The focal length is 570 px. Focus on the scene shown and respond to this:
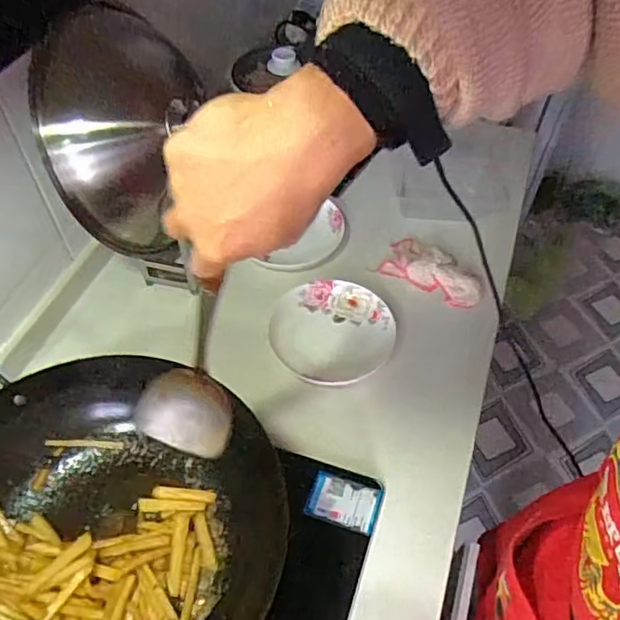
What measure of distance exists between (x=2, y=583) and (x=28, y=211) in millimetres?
446

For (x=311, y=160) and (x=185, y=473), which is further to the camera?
(x=185, y=473)

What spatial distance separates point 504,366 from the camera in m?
1.798

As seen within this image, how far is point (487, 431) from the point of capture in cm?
162.6

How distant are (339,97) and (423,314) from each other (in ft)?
2.000

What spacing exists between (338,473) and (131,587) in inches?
10.21

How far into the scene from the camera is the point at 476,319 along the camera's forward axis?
85.6 centimetres

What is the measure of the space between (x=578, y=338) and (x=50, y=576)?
5.929 feet

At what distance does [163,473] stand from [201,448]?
53 mm

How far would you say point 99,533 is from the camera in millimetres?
588

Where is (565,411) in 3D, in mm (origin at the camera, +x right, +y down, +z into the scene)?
(790, 318, 1730)

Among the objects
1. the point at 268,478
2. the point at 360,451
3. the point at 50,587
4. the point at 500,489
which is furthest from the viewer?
the point at 500,489

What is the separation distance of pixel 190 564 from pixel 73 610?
10.9cm

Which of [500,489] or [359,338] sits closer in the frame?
[359,338]

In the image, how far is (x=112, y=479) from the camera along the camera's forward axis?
0.618 m

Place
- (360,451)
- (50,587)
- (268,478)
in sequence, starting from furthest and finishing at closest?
(360,451) > (268,478) > (50,587)

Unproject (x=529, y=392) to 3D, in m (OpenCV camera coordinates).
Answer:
(0.671, 0.254, 1.715)

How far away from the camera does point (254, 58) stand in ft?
3.416

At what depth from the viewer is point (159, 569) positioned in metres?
0.553

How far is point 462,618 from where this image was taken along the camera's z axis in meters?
0.645

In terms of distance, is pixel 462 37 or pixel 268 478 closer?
pixel 462 37

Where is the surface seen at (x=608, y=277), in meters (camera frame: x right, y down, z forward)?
(1.095, -0.114, 2.063)

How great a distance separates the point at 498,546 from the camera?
802 mm
